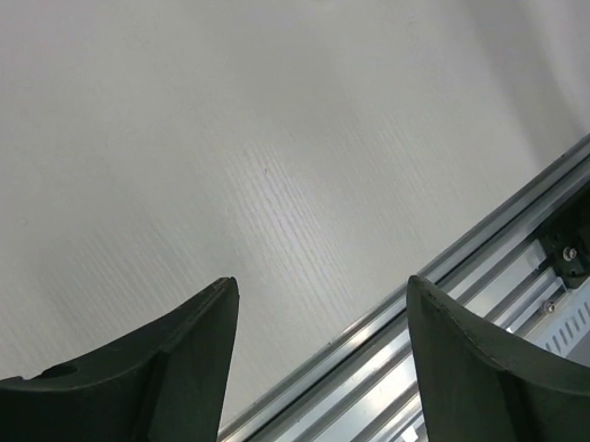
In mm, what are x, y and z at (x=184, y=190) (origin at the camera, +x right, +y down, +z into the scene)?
(-68, -19, 282)

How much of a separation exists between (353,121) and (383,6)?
0.099 metres

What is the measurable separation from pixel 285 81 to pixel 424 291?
0.226m

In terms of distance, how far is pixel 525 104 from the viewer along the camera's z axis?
40.3 centimetres

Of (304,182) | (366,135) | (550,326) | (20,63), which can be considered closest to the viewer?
(20,63)

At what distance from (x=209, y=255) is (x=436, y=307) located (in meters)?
0.196

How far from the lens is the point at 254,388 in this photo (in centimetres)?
29.1

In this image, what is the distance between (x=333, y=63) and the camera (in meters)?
0.328

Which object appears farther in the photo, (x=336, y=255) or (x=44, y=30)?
(x=336, y=255)

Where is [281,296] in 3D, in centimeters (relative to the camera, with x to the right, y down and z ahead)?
(-0.9, 5.1, 30.2)

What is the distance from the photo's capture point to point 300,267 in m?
0.308

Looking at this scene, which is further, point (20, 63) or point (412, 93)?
point (412, 93)

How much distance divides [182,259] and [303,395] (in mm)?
126

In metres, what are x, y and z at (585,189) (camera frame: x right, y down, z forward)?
(0.278, -0.031, 0.411)

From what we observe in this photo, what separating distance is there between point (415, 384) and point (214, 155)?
0.742 ft

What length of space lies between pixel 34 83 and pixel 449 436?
27.0 centimetres

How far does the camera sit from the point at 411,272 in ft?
1.128

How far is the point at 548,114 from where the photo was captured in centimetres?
41.5

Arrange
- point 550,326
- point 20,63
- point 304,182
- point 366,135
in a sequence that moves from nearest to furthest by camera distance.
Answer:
point 20,63
point 304,182
point 366,135
point 550,326

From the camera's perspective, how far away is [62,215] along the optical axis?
10.09 inches

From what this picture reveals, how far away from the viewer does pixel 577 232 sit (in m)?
0.400

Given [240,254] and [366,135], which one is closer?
[240,254]

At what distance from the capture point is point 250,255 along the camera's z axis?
0.296m
